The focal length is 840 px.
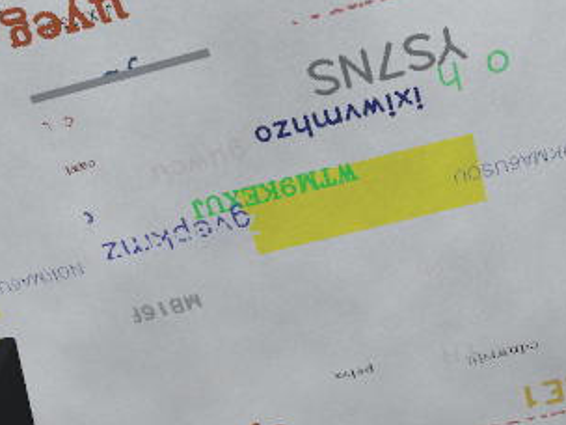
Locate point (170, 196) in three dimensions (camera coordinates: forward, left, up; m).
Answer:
(0.178, 0.024, 0.003)

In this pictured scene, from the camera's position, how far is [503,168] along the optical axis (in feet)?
0.564

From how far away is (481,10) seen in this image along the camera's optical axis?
0.155 meters

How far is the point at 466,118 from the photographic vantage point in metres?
0.166

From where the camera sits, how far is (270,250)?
0.604 feet

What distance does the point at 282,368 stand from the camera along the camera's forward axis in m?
0.201

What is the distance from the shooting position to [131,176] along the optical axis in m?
0.176

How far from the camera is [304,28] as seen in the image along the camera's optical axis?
15.8 cm

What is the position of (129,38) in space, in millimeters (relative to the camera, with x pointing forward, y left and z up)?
(160, 29, 34)

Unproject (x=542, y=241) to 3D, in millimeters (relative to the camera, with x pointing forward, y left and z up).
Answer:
(180, -57, -6)

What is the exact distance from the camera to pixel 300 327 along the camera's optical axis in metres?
0.194

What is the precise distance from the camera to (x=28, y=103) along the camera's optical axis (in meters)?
0.168
